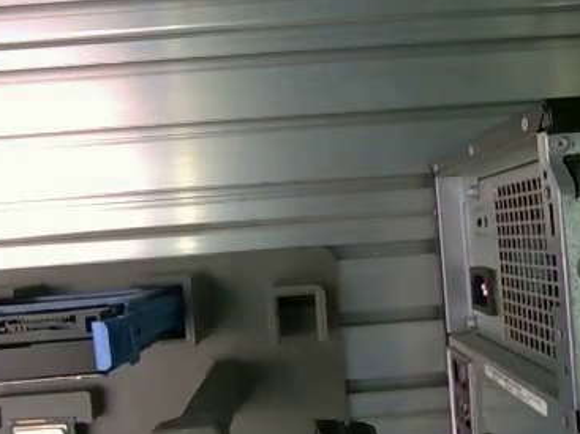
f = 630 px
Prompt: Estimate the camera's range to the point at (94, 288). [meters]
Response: 0.368 m

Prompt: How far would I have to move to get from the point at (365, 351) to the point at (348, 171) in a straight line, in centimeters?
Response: 10.8 cm

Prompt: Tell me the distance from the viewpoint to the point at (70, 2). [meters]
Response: 0.378 m

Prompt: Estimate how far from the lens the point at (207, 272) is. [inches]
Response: 14.5 in

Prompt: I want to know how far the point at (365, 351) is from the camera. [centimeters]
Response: 37.0 cm

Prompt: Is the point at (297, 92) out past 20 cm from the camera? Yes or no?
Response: Yes

